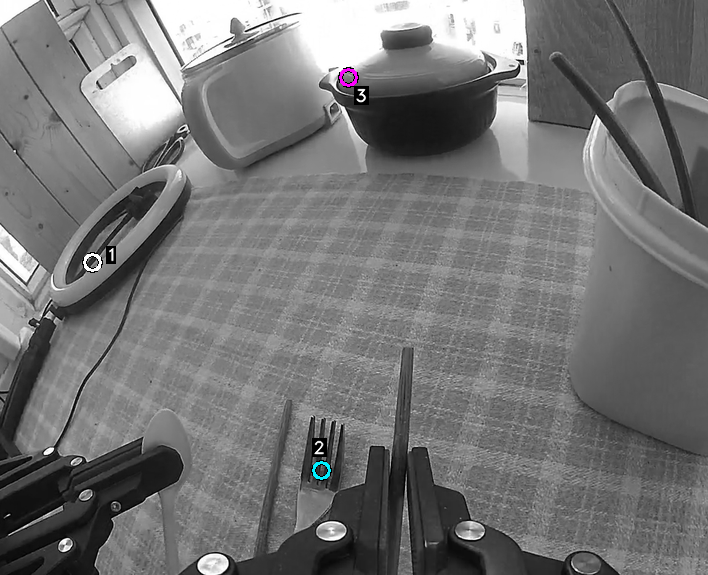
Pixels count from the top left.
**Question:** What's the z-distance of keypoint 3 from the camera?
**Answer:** 0.329 m.

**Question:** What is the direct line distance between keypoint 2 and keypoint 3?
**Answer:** 0.335 m.

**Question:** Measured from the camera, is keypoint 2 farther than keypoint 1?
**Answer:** No.

